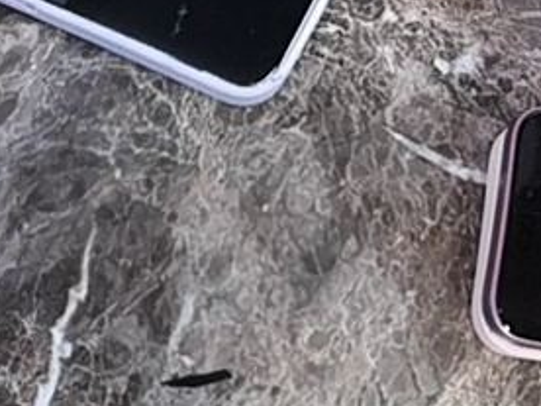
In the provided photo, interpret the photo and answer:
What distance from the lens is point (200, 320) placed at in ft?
0.632

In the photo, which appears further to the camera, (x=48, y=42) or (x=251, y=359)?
(x=48, y=42)

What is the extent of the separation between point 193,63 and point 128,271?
6.5 cm

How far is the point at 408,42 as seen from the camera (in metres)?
0.218

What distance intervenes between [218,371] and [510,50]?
14.5cm

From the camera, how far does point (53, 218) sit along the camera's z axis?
197 millimetres

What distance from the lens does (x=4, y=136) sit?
0.663ft

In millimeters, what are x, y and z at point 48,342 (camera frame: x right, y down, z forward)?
(-65, 41, 188)

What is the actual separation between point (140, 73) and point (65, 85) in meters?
0.025

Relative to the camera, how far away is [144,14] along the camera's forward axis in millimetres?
202

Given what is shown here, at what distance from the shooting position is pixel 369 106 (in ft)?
0.695

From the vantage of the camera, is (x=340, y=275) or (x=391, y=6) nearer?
(x=340, y=275)

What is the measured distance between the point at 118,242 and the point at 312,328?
2.47 inches

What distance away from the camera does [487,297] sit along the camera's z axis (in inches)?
7.15

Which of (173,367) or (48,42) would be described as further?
(48,42)

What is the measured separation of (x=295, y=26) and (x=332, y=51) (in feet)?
0.058

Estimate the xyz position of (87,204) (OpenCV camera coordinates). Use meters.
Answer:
(-0.055, 0.001, 0.199)

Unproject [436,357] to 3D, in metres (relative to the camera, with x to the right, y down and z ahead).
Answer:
(0.050, 0.046, 0.194)

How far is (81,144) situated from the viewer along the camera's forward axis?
203mm

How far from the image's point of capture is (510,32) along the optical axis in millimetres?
222

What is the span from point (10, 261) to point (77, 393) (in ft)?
0.146
